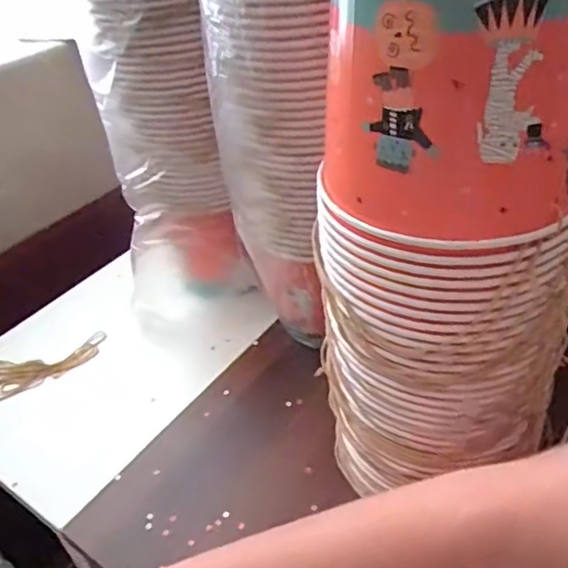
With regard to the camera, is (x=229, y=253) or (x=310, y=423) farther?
(x=229, y=253)

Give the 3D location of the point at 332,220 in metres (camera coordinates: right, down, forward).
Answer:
(0.031, -0.040, 0.363)

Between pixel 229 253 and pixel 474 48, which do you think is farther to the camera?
pixel 229 253

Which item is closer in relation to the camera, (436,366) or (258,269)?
(436,366)

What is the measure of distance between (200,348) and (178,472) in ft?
0.614

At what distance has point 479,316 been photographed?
0.331 meters

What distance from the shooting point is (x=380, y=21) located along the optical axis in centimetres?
26.9

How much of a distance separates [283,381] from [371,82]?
1.236 ft

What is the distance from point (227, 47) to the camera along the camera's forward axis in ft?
1.463

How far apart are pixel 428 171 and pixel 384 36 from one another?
0.228 feet

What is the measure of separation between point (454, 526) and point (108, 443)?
1.914 feet

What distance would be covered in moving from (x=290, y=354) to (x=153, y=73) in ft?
1.082

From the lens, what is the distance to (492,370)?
35.4 cm

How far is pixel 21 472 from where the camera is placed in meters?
0.718

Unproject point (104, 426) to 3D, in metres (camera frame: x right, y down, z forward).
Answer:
(-0.216, 0.170, 0.720)

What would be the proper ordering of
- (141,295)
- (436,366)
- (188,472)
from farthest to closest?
(141,295)
(188,472)
(436,366)

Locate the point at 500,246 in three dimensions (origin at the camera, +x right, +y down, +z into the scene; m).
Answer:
(0.116, -0.020, 0.309)

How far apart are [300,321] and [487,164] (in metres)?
0.361

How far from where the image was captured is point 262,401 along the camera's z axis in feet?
1.928

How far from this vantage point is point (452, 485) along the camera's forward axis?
24.9 cm

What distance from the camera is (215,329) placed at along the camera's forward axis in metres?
0.690

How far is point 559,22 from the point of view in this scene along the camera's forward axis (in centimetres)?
25.9

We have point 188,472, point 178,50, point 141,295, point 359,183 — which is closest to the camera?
point 359,183
